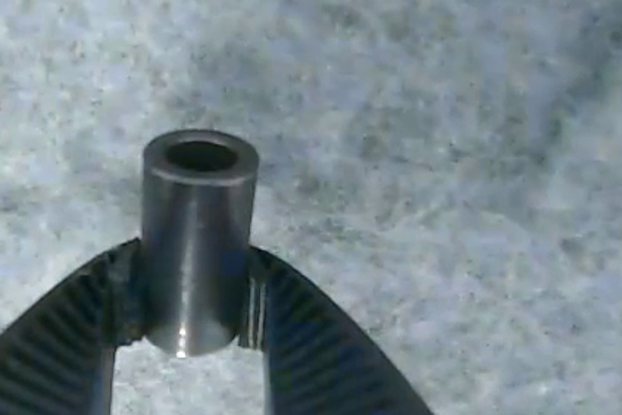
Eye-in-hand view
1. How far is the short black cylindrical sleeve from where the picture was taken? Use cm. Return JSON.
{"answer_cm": 10.7}
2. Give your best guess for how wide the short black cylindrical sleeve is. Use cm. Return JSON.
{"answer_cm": 1.9}
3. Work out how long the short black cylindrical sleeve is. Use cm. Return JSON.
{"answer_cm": 4.0}
